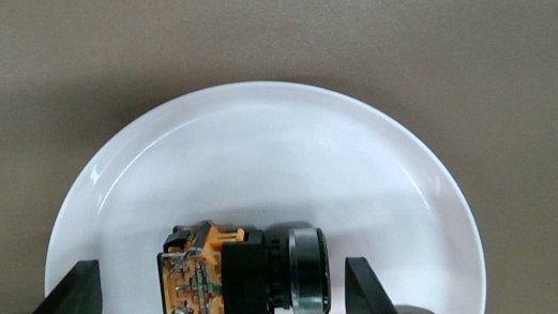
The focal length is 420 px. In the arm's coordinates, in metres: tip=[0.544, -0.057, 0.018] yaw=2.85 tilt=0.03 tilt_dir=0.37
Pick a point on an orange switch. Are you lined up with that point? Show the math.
Orange switch: at (242, 279)
Going straight down, the gripper lands at: (222, 263)
Error right in the picture ~ 0.008 m
Error up in the picture ~ -0.006 m
Picture right, in the arm's axes = (cos(yaw), sin(yaw)) = (cos(2.85), sin(2.85)) = (-0.958, 0.287)
Picture up, in the arm's axes = (-sin(yaw), cos(yaw)) = (-0.287, -0.958)
Move = error right * picture right + error up * picture up = 0.008 * (-0.958, 0.287) + (-0.006) * (-0.287, -0.958) = (-0.006, 0.008) m
New position = tip + move = (0.544, -0.057) + (-0.006, 0.008) = (0.538, -0.049) m
Length of the move = sqrt((-0.006)**2 + 0.008**2) = 0.010 m
Lined up (within 0.02 m)? 0.010 < 0.02, so yes
